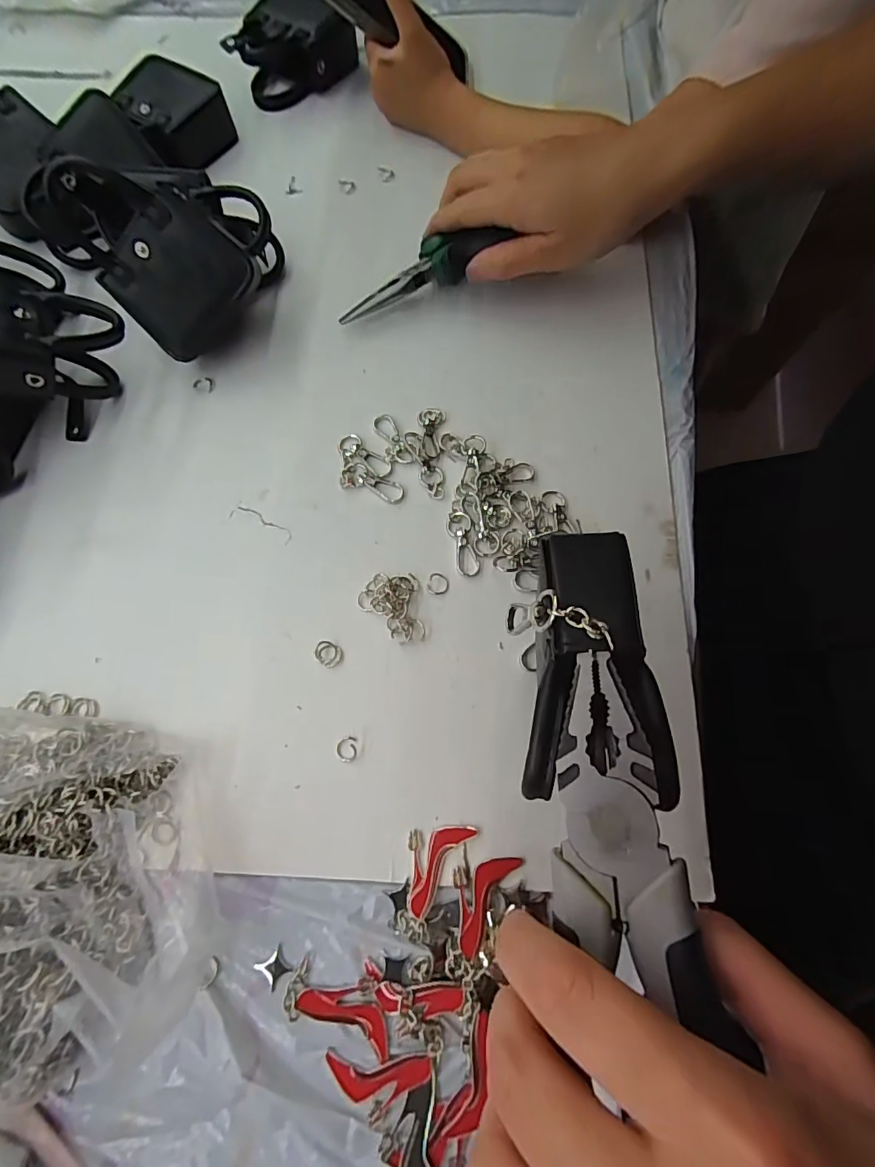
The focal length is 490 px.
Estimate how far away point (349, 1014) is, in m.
0.219
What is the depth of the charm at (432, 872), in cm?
24.0
